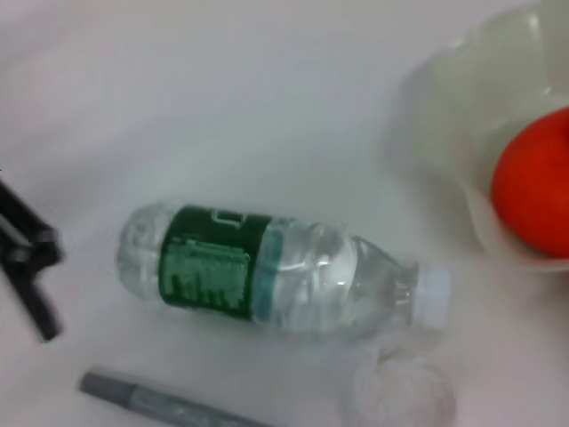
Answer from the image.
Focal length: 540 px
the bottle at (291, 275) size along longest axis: 0.176 metres
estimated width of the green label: 0.051 metres
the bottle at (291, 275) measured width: 0.057 metres
